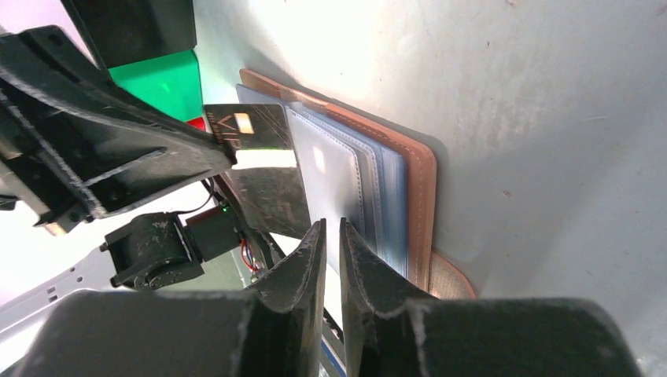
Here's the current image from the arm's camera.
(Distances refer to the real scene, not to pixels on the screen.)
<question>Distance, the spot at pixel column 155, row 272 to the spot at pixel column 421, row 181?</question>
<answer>~0.371 m</answer>
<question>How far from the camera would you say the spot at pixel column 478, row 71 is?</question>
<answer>~0.076 m</answer>
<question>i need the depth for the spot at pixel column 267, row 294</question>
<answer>~0.072 m</answer>
